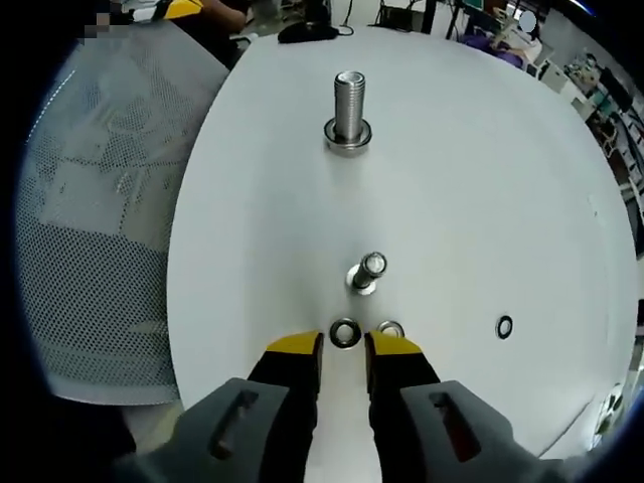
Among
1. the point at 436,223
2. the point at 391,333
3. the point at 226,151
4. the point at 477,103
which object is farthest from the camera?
the point at 477,103

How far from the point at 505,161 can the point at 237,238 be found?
0.269 metres

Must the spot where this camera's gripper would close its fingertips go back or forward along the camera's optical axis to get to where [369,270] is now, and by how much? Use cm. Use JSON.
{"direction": "back", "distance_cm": 5.2}

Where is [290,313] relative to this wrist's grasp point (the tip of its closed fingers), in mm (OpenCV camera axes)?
(-40, -9, 2)

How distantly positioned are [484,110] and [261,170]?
284 mm

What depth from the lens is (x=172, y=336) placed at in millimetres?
123

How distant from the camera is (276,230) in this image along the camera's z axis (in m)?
0.145

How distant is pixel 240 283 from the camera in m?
0.135

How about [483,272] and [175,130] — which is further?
[175,130]

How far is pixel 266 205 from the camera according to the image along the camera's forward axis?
0.151 metres

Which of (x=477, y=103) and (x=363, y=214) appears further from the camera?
(x=477, y=103)

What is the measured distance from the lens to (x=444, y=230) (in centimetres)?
14.2

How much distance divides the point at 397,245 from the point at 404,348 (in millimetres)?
73

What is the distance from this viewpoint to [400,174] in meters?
0.156

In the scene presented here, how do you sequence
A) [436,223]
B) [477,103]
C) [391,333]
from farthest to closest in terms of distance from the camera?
[477,103] > [436,223] > [391,333]

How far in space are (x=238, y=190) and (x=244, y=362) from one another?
0.131 metres

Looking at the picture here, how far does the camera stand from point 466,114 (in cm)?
18.2

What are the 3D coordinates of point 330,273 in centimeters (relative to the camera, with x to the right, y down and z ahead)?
(-0.3, 2.1, 13.6)

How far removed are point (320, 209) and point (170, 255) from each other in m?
0.136

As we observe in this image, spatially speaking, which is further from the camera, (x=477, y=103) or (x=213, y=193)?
(x=477, y=103)

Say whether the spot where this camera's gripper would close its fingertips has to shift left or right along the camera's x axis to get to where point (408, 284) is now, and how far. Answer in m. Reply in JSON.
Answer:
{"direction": "right", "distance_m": 0.037}

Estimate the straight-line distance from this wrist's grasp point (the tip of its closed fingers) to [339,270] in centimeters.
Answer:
3.9

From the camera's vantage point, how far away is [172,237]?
0.482ft

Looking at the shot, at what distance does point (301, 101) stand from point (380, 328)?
222 millimetres

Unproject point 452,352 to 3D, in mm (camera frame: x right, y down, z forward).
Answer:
(82, 78, 117)

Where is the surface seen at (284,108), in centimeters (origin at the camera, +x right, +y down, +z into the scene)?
(-5.3, -13.8, 18.5)

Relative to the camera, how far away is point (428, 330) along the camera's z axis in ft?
0.403
